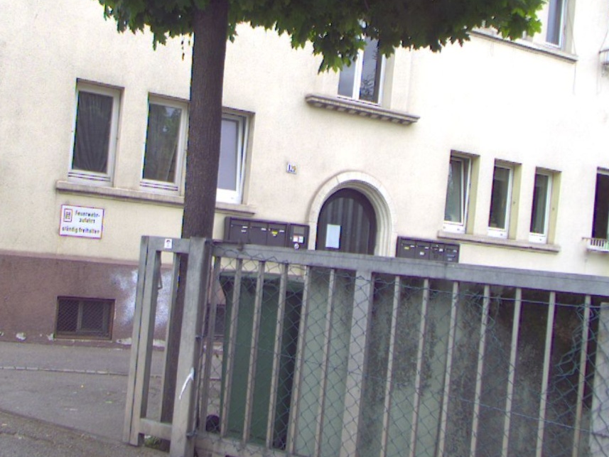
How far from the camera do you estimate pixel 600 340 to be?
3150 millimetres

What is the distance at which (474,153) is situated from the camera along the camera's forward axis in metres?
10.7

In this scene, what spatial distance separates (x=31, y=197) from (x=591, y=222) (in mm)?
8898

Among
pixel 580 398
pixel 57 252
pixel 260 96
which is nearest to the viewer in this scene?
pixel 580 398

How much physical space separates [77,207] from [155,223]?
953 mm

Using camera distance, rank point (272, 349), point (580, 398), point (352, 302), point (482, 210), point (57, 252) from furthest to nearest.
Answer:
point (482, 210), point (57, 252), point (272, 349), point (352, 302), point (580, 398)

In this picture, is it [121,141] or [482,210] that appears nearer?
[121,141]

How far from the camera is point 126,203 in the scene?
809cm

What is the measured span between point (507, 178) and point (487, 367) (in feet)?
28.1

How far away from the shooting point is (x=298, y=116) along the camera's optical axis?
921 cm

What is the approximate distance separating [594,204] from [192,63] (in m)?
9.59

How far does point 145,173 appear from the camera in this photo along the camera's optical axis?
8.37 meters

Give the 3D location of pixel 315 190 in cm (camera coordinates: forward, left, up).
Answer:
(935, -13, 48)

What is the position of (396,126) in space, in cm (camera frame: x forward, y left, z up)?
(998, -126, 137)

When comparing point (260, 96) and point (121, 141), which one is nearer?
point (121, 141)

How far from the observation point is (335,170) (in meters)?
9.52

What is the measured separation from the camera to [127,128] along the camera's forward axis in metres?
8.06

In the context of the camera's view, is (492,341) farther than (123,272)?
No

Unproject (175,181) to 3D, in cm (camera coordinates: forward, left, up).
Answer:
(852, 160, 55)

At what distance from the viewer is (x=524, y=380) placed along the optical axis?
3270mm

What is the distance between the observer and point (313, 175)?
9.33m

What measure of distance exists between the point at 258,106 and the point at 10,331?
3973mm

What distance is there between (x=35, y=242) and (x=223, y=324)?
4419mm
